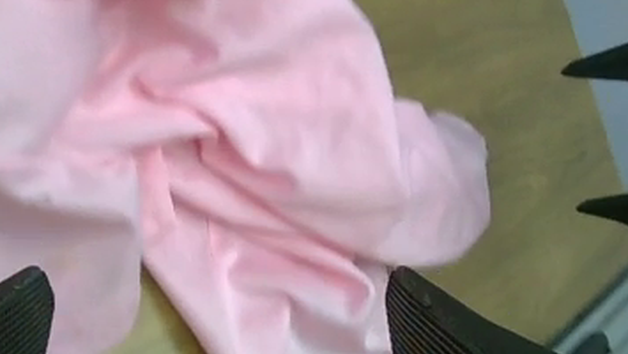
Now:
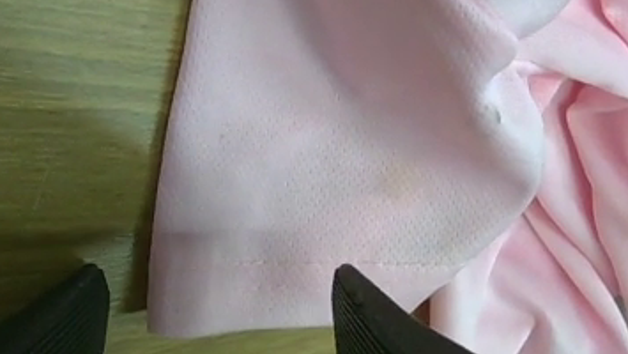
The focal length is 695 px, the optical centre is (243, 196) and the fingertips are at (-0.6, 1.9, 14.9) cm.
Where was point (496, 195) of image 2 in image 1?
[115, 236]
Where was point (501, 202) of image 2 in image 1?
[122, 238]
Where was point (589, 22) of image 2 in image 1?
[141, 107]
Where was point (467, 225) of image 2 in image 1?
[116, 262]
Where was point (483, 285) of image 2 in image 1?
[226, 294]
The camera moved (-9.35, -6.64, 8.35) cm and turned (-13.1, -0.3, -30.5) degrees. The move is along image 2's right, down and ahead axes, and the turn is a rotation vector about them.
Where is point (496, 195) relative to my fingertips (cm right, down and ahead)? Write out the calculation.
Match in image 1: (115, 236)
Lens distortion: small
Corrected for the turn = (115, 236) rotated by (13.1, 0.3, 30.5) degrees = (155, 12)
Disparity in x = 155 - 496 = -341 px
Pixels from centre = 155 - 243 = -88 px
Depth = (focal length * move right - pixels from centre * move ahead) / disparity = (695 * (-9.35) - (-88) * 8.35) / (-341) = (-6498.25 - (-734.8)) / (-341) = -5763.45 / (-341) = 16.9 cm
Right of the camera = (x - centre x) * depth / focal length = (496 - 243) * 16.9 / 695 = 6.2 cm
Down from the camera = (y - centre y) * depth / focal length = (195 - 196) * 16.9 / 695 = 0.0 cm
Offset = (right, down, depth) - fingertips = (6.2, 0.0, 16.9) - (-0.6, 1.9, 14.9) = (6.8, -1.9, 2.0) cm
If I closed now, would that point be between the fingertips? no
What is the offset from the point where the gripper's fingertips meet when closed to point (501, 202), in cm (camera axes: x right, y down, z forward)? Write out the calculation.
Match in image 1: (122, 238)
Lens distortion: small
Corrected for the turn = (122, 238) rotated by (13.1, 0.3, 30.5) degrees = (160, 17)
Disparity in x = 160 - 501 = -341 px
Pixels from centre = 160 - 243 = -83 px
Depth = (focal length * move right - pixels from centre * move ahead) / disparity = (695 * (-9.35) - (-83) * 8.35) / (-341) = (-6498.25 - (-693.05)) / (-341) = -5805.2 / (-341) = 17.0 cm
Right of the camera = (x - centre x) * depth / focal length = (501 - 243) * 17.0 / 695 = 6.3 cm
Down from the camera = (y - centre y) * depth / focal length = (202 - 196) * 17.0 / 695 = 0.1 cm
Offset = (right, down, depth) - fingertips = (6.3, 0.1, 17.0) - (-0.6, 1.9, 14.9) = (6.9, -1.8, 2.1) cm
If I closed now, would that point be between the fingertips? no
